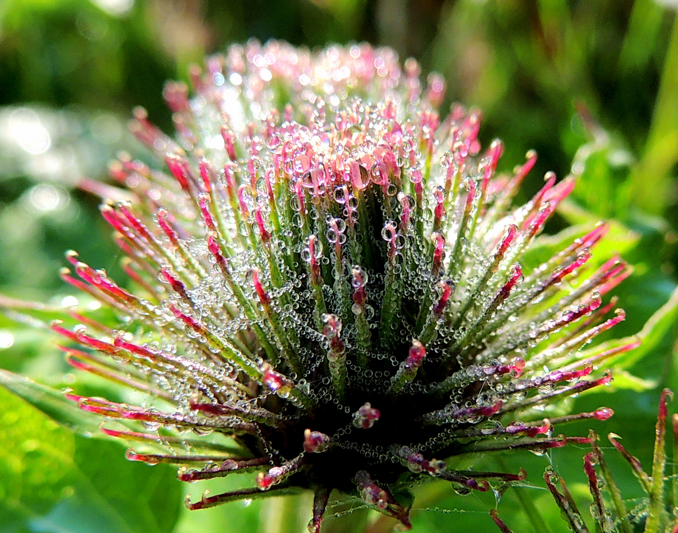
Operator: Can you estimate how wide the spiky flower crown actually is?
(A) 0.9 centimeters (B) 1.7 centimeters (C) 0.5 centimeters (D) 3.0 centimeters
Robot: D
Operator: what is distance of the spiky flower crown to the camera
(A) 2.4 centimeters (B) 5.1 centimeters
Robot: B
